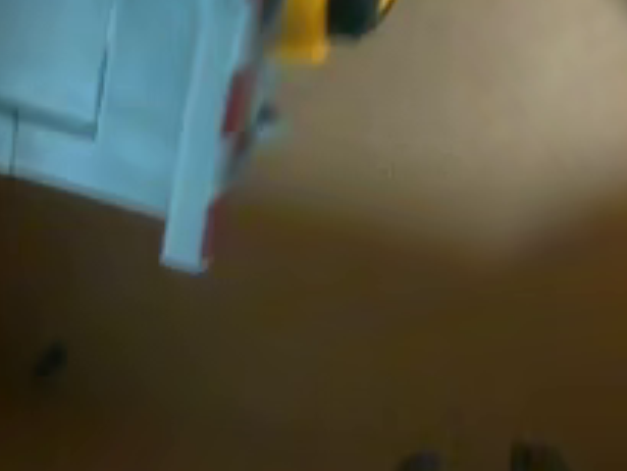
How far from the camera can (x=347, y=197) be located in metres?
0.177

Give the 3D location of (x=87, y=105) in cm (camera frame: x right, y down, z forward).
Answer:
(-2.3, -1.4, 10.6)

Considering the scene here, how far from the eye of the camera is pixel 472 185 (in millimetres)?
171

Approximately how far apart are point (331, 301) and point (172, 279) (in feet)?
0.099

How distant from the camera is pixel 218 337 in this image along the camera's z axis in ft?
0.642

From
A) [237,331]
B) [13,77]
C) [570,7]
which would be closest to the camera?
[13,77]

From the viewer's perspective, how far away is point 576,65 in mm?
157

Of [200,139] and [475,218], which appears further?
[475,218]

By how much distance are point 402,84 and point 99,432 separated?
0.301ft

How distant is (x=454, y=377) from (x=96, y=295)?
7.0 centimetres

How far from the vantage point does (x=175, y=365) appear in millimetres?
200

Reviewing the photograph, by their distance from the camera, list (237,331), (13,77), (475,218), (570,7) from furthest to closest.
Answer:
1. (237,331)
2. (475,218)
3. (570,7)
4. (13,77)

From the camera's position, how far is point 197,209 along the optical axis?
0.111m

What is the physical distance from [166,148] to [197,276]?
0.084 metres

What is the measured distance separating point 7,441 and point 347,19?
4.29 inches

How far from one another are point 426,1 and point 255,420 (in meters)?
0.091

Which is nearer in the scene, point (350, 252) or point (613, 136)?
point (613, 136)

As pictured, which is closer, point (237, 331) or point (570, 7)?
point (570, 7)

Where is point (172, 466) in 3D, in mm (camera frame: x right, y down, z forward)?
(-26, 44, 199)

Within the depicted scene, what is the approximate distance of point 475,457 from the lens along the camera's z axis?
0.641ft

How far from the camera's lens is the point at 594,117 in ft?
0.525

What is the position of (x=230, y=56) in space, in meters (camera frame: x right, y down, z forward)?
(-0.008, -0.019, 0.103)

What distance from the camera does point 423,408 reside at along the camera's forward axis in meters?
0.193
